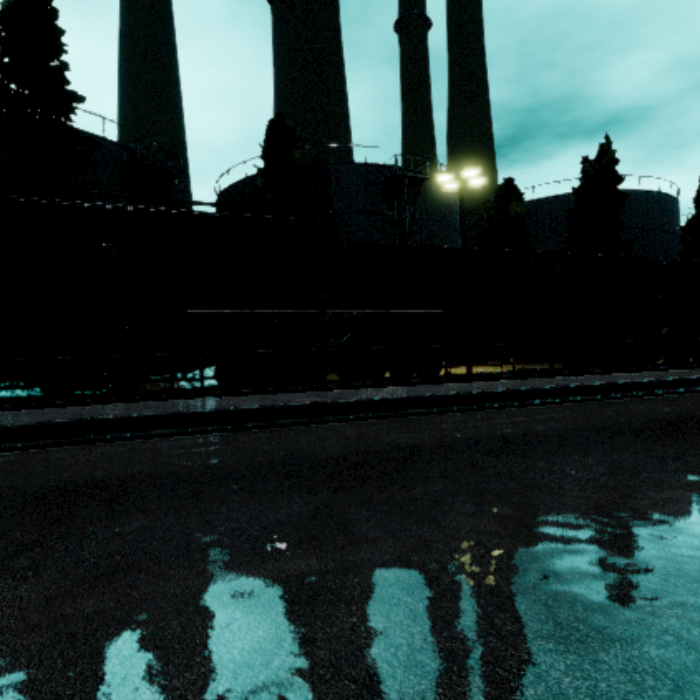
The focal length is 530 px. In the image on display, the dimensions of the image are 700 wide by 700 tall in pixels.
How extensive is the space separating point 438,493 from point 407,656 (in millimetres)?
1772

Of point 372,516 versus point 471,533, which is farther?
point 372,516

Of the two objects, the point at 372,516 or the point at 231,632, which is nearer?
the point at 231,632

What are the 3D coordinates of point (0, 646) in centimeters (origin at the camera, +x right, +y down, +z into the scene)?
(-100, 86, 155)

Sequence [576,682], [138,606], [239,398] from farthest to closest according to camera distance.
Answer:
[239,398], [138,606], [576,682]

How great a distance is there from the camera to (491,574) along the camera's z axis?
181 centimetres

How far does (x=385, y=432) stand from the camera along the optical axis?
6260mm

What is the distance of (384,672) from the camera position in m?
1.26

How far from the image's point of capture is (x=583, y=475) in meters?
3.32

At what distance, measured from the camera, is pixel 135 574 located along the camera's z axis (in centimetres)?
205

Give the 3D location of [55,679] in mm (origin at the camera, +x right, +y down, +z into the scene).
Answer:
(-739, 838, 1348)

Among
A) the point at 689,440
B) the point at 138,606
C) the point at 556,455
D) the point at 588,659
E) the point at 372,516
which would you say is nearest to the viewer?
the point at 588,659

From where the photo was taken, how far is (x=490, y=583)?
174 centimetres

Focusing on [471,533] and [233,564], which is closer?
[233,564]

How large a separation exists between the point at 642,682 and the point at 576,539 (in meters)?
1.01

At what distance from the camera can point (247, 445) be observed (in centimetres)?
572

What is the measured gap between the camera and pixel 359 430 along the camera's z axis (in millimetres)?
6583

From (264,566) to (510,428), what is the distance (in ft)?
14.7

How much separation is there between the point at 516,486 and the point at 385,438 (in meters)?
2.63

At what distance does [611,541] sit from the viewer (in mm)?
2066

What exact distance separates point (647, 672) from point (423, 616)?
1.98 feet

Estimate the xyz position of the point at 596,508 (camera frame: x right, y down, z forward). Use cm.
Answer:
(124, 80, 255)

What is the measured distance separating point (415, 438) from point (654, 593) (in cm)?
396
